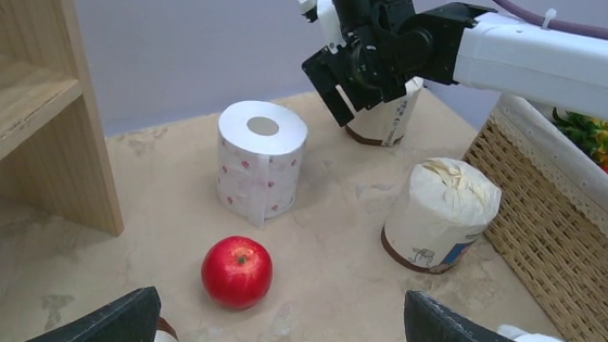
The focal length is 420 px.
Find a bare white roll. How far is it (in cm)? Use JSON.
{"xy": [264, 135], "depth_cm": 53.1}
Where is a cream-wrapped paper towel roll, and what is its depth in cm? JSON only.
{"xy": [446, 205], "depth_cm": 47.9}
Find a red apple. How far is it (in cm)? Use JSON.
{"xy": [237, 265], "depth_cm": 43.5}
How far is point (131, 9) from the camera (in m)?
0.53
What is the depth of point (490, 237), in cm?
62.0
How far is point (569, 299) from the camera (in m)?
0.52
